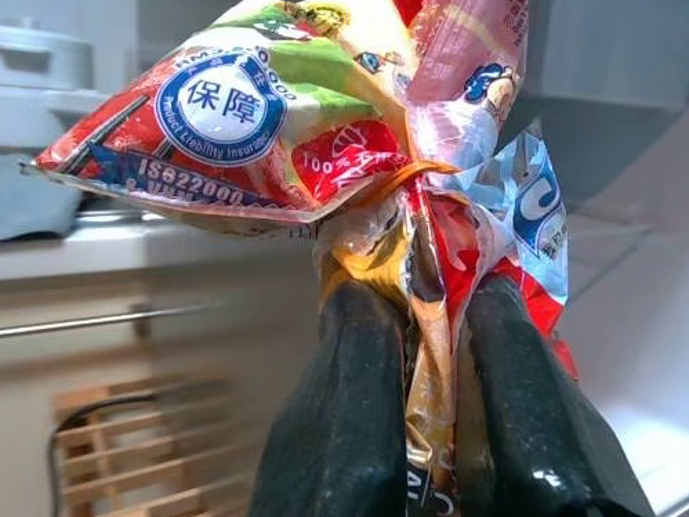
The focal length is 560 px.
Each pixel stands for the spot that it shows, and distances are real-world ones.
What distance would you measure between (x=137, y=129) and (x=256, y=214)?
21mm

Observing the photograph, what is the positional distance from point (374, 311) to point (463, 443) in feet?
0.07

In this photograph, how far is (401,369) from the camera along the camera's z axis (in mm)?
70

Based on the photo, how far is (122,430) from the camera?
0.55 m

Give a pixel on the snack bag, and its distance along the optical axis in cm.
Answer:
(276, 122), 8.8 cm

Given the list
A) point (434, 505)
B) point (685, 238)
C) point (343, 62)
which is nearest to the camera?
point (434, 505)

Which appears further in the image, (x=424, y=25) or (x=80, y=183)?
(x=424, y=25)

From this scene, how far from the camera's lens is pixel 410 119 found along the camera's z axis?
0.345 ft

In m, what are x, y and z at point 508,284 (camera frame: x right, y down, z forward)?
(0.027, 0.004, 0.091)

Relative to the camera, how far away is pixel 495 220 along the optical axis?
99 mm

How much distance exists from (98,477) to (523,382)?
0.52 metres

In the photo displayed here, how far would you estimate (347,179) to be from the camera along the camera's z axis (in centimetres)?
9.3

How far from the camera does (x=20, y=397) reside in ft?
1.89

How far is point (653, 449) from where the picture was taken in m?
0.46

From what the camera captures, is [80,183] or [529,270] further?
[529,270]

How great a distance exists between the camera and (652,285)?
19.21 inches

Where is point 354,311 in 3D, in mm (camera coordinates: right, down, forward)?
(1, 7, 79)

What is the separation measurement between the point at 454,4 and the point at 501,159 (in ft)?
0.11
